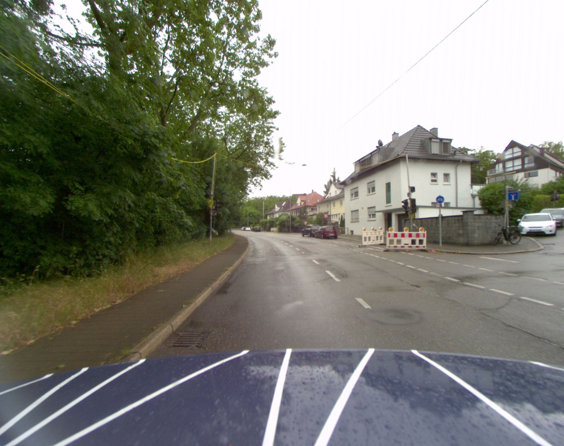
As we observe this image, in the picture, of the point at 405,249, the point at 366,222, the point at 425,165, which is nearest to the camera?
the point at 405,249

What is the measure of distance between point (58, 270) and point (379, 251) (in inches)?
534

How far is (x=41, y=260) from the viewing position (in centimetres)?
517

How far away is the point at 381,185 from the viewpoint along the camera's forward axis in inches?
1017

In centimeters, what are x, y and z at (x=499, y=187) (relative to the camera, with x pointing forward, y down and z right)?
(1927, -288, 1766)

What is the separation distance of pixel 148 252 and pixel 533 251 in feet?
55.6

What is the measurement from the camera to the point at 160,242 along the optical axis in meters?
10.2

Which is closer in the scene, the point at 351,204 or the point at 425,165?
the point at 425,165

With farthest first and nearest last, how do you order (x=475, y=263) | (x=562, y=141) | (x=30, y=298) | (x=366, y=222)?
(x=562, y=141)
(x=366, y=222)
(x=475, y=263)
(x=30, y=298)

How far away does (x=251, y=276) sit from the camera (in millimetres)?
8421

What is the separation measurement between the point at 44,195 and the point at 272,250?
12.6 meters

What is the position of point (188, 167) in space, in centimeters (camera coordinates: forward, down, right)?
(1303, -289, -486)

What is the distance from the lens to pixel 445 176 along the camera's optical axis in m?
23.4

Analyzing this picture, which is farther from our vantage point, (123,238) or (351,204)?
(351,204)

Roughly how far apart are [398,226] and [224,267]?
59.9 ft

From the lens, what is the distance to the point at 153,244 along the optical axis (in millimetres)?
9411

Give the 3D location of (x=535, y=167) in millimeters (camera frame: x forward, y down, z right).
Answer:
(45752, -10740, 49221)

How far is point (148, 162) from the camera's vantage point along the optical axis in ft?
15.9

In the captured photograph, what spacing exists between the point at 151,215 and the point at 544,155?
7496 centimetres

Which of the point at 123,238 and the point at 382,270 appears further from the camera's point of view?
the point at 382,270

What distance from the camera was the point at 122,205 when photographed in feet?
16.7

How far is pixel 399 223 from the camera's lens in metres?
22.3

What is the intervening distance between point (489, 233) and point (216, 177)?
53.5ft
